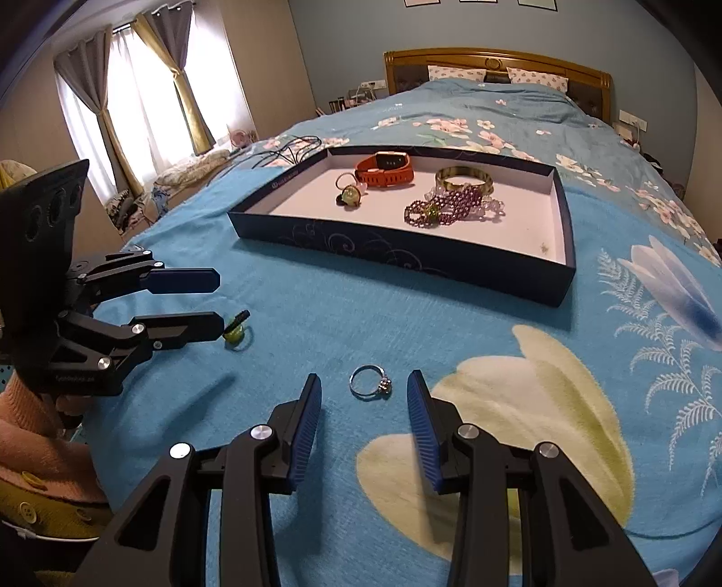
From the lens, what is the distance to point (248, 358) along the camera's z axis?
0.16m

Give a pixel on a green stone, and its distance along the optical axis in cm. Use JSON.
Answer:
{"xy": [236, 332], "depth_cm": 16.9}

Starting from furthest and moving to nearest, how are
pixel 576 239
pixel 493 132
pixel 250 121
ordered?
pixel 250 121 > pixel 493 132 > pixel 576 239

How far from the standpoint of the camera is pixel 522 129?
69.9 cm

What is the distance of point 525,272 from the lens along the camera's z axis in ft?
0.45

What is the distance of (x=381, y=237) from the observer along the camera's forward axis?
17.4cm

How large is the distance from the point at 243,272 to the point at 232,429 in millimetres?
139

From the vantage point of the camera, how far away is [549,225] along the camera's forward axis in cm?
19.2

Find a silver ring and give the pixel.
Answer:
(371, 383)

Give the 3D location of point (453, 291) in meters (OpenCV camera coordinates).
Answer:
(0.056, -0.013, 0.165)

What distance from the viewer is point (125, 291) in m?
0.14

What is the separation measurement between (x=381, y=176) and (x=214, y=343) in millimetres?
224

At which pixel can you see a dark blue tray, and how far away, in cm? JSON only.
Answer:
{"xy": [406, 253], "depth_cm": 17.4}

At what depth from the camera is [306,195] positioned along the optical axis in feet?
0.99

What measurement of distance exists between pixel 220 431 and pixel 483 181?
1.059ft

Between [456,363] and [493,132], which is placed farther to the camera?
[493,132]

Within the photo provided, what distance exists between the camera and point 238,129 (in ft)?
6.64

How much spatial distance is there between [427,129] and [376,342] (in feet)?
2.03

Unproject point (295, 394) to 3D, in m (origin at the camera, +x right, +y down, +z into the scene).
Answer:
(-0.035, 0.043, 0.137)

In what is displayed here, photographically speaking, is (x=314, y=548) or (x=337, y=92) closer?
(x=314, y=548)
